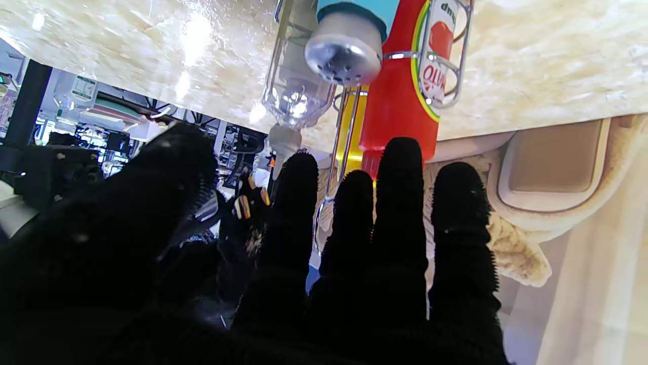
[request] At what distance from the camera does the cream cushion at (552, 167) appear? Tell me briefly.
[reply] Roughly 32.6 cm from the viewpoint.
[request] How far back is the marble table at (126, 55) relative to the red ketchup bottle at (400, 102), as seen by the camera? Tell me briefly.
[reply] Estimated 25.2 cm.
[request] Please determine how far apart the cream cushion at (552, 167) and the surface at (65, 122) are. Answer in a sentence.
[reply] It's about 97.4 cm.
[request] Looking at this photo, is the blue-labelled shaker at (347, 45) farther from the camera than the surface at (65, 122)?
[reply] No.
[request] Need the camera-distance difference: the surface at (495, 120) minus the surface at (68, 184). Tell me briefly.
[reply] 17.7 cm farther.
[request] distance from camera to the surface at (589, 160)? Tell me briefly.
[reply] Around 29.5 cm.
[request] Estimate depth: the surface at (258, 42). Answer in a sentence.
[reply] The depth is 29.7 cm.
